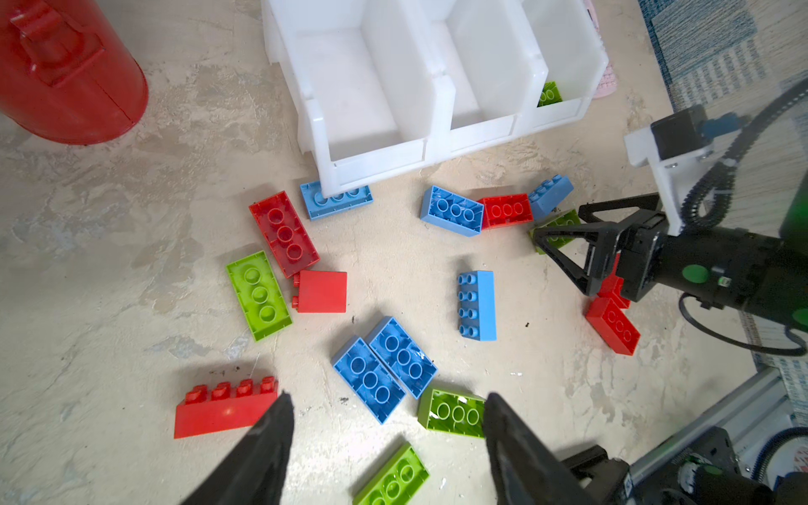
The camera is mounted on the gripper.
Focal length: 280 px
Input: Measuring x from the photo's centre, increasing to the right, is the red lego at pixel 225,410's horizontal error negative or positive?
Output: negative
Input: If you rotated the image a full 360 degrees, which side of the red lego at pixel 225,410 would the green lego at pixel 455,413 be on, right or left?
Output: right
